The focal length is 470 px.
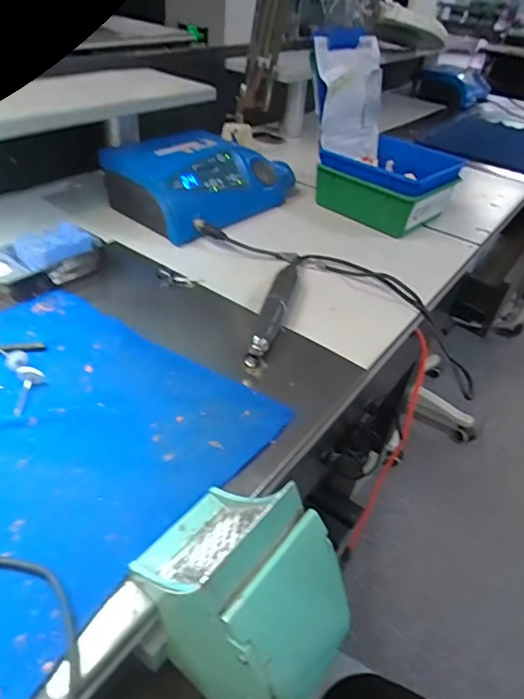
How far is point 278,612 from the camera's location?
0.239 metres

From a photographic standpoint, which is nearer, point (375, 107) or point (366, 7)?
point (375, 107)

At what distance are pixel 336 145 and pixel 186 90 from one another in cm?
23.9

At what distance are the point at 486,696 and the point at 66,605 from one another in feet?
3.549

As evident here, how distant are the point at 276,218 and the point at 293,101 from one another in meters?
0.412

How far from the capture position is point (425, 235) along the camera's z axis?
724mm

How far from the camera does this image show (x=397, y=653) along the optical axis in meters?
1.020

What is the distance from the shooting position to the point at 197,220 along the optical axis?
0.610 meters

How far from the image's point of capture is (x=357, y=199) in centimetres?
70.1

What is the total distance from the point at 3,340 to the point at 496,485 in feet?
5.103

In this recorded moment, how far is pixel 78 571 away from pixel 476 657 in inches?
43.57

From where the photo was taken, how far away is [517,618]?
45.75 inches

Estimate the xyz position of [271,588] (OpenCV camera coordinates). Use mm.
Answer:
(5, 119, 236)

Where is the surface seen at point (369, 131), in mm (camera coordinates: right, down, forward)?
(177, -357, 776)

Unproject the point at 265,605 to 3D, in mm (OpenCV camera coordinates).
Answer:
(2, 125, 232)

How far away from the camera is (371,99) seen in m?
0.749

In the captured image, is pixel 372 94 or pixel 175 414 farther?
pixel 372 94

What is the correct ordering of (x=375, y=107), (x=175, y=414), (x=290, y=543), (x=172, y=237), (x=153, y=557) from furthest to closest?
1. (x=375, y=107)
2. (x=172, y=237)
3. (x=175, y=414)
4. (x=153, y=557)
5. (x=290, y=543)

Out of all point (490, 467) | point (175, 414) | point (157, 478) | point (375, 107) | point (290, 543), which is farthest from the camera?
point (490, 467)

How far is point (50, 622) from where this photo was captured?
260mm

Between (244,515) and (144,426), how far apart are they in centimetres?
12.5

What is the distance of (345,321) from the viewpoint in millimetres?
509

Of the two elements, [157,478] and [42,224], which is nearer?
[157,478]
